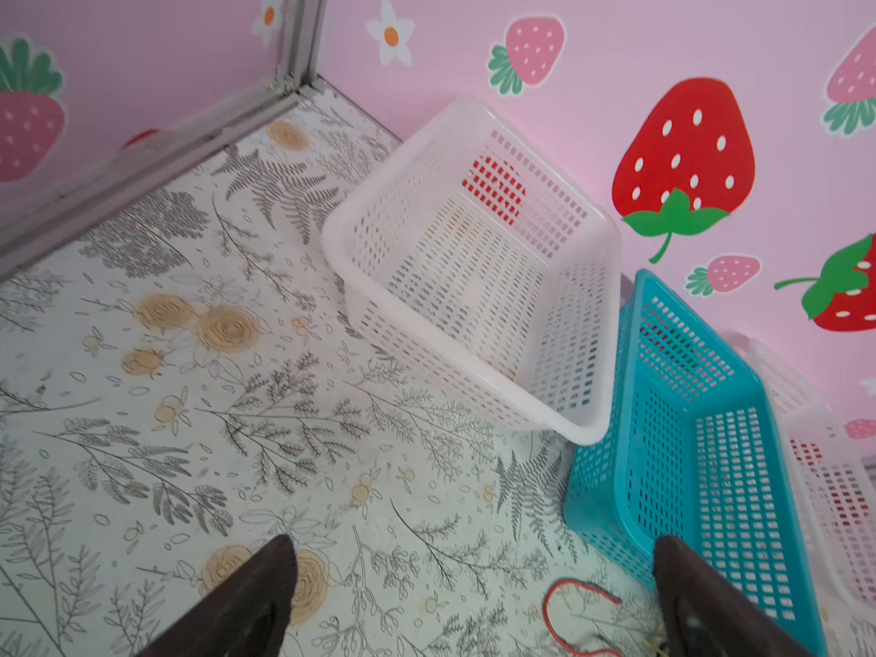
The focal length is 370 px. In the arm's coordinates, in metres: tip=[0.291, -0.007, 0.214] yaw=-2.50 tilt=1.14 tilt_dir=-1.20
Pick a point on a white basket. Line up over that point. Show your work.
White basket: pixel (472, 252)
Spot straight below the gripper: (313, 596)
Gap right in the image ≈ 0.112 m
Gap up in the image ≈ 0.350 m
Image right, in the arm's axes = (cos(yaw), sin(yaw)) = (cos(-2.50), sin(-2.50)) = (-0.801, -0.598)
Image up, in the arm's axes = (-sin(yaw), cos(yaw)) = (0.598, -0.801)
Move = gap right × image right + gap up × image up = 0.112 × (-0.801, -0.598) + 0.350 × (0.598, -0.801) = (0.120, -0.347) m
Target = tip + move = (0.291, -0.007) + (0.120, -0.347) = (0.411, -0.354) m
Distance to move = √(0.120² + (-0.347)²) = 0.367 m
Lined up to begin with (within 0.02 m)? 0.367 ≥ 0.02, so no
